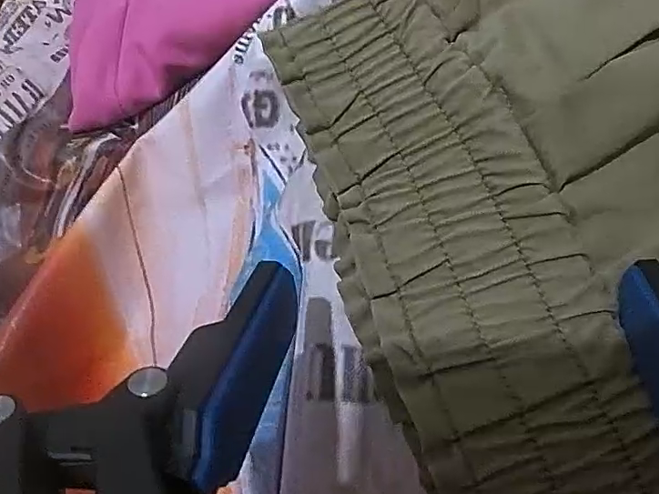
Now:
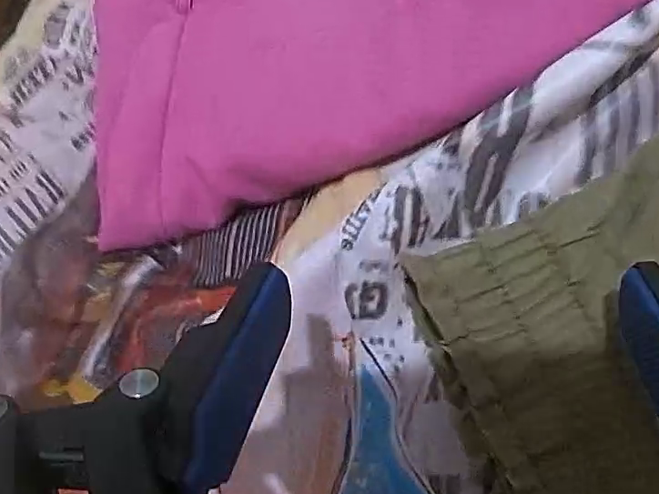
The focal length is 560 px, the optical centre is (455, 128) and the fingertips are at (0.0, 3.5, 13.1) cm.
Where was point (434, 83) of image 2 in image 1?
out of view
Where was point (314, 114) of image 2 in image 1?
out of view
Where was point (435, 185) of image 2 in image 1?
[306, 3]
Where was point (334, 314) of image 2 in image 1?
[235, 125]
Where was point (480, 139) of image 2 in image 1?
out of view
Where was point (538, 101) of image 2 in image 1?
out of view
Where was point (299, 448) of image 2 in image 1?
[216, 260]
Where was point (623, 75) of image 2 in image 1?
out of view
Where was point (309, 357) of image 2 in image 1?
[221, 172]
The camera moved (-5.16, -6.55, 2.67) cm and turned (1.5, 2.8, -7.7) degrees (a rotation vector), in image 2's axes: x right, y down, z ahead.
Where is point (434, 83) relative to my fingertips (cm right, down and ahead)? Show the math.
In image 1: out of view, so can't triangulate
Estimated depth: about 18.9 cm
Right of the camera = (x - centre x) * depth / focal length = (434 - 455) * 18.9 / 560 = -0.7 cm
Down from the camera = (y - centre y) * depth / focal length = (83 - 128) * 18.9 / 560 = -1.5 cm
From the fingertips = (right, down, depth) - fingertips = (-0.7, -1.5, 18.9) - (0.0, 3.5, 13.1) = (-0.7, -5.0, 5.8) cm
Is that point where the fingertips would close? no
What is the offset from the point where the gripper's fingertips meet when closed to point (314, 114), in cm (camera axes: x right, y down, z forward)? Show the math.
In image 1: out of view, so can't triangulate
Estimated depth: about 19.9 cm
Right of the camera = (x - centre x) * depth / focal length = (314 - 455) * 19.9 / 560 = -5.0 cm
Down from the camera = (y - centre y) * depth / focal length = (114 - 128) * 19.9 / 560 = -0.5 cm
From the fingertips = (right, down, depth) - fingertips = (-5.0, -0.5, 19.9) - (0.0, 3.5, 13.1) = (-5.0, -4.0, 6.8) cm
Is that point where the fingertips would close? no
